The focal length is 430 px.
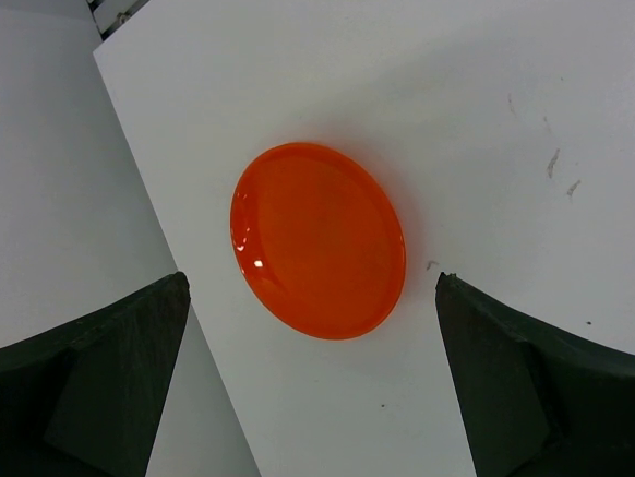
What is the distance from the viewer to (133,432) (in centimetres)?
10.9

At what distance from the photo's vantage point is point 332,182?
29.6 cm

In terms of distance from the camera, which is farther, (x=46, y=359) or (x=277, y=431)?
(x=277, y=431)

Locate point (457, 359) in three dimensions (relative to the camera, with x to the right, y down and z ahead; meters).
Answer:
(0.041, 0.035, 0.124)

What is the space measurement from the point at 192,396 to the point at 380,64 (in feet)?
1.400

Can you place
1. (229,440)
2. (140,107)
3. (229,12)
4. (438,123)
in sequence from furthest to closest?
1. (229,440)
2. (140,107)
3. (229,12)
4. (438,123)

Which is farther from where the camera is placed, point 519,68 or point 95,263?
point 95,263

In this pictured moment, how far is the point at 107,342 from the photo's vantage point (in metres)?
0.097

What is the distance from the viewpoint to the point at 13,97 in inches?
16.76

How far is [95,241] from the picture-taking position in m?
0.463

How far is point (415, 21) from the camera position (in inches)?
9.60

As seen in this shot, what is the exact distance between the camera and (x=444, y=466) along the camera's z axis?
0.330 meters

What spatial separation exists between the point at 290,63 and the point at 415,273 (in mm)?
170

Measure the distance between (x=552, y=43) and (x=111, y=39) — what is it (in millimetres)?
365

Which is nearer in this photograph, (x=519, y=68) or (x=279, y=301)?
(x=519, y=68)

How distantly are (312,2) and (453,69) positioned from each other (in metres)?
0.105

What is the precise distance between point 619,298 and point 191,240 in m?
0.343

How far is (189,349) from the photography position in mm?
514

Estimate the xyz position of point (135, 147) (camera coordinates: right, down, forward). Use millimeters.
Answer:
(-176, -88, 418)

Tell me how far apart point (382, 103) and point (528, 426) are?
0.225 m

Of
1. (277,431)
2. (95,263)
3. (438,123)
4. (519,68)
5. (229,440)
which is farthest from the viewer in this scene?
(229,440)

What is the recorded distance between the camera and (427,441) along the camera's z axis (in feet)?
1.090

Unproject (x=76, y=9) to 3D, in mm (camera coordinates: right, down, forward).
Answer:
(-248, -236, 439)
